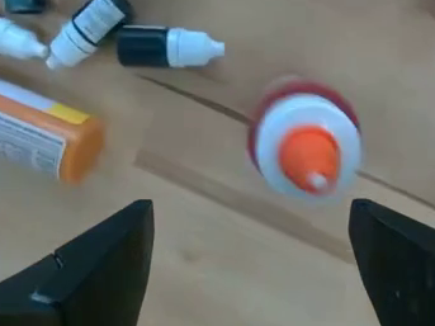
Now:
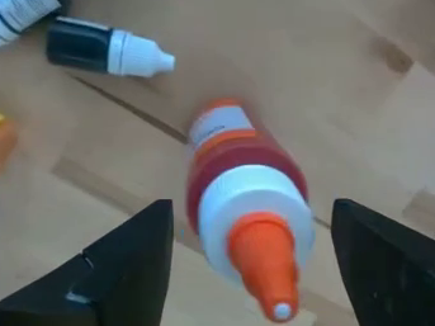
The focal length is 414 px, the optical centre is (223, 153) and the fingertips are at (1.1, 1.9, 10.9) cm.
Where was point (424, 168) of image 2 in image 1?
out of view
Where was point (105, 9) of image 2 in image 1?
[164, 14]
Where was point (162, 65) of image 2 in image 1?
[214, 52]
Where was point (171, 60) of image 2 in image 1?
[222, 46]
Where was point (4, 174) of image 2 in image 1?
[97, 167]
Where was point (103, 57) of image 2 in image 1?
[163, 53]
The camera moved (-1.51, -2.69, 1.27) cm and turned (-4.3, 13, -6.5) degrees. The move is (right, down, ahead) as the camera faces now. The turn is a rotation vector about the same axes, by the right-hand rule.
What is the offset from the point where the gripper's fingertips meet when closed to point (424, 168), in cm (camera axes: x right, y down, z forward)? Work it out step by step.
Same point in image 1: out of view, so can't triangulate
Estimated depth: about 20.1 cm
Right of the camera = (x - centre x) * depth / focal length = (424 - 223) * 20.1 / 414 = 9.8 cm
Down from the camera = (y - centre y) * depth / focal length = (168 - 153) * 20.1 / 414 = 0.7 cm
Offset = (right, down, depth) - fingertips = (9.8, 0.7, 20.1) - (1.1, 1.9, 10.9) = (8.7, -1.2, 9.2) cm
Between the fingers? no
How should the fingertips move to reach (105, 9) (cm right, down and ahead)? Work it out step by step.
Same point in image 1: (164, 14)
Lens distortion: small
With the camera's turn undone = (164, 14) rotated by (4.3, -13, 6.5) degrees = (80, -43)
Shift in y = -43 - 9 = -52 px
Pixels from centre = -43 - 153 = -196 px
Depth = (focal length * move down - pixels from centre * move ahead) / shift = (414 * (-2.69) - (-196) * 1.27) / (-52) = (-1113.66 - (-248.92)) / (-52) = -864.74 / (-52) = 16.6 cm
Right of the camera = (x - centre x) * depth / focal length = (105 - 223) * 16.6 / 414 = -4.7 cm
Down from the camera = (y - centre y) * depth / focal length = (9 - 153) * 16.6 / 414 = -5.8 cm
Offset = (right, down, depth) - fingertips = (-4.7, -5.8, 16.6) - (1.1, 1.9, 10.9) = (-5.8, -7.7, 5.7) cm
Between the fingers? no
